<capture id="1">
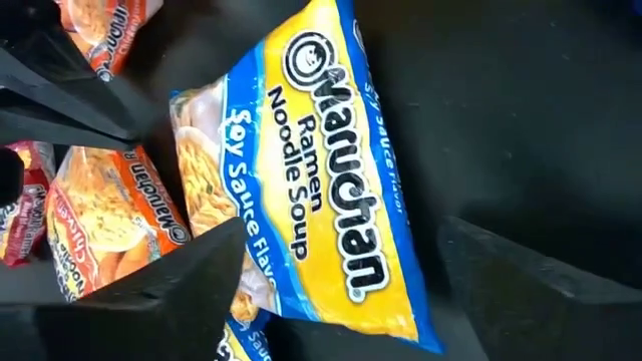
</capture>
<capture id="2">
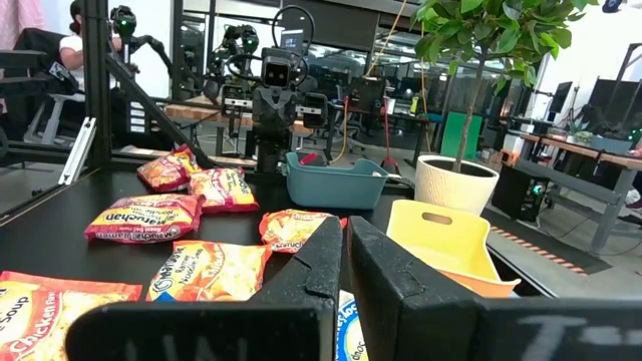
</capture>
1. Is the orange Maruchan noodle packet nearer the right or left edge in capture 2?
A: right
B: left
B
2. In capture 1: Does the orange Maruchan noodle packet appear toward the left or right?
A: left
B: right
A
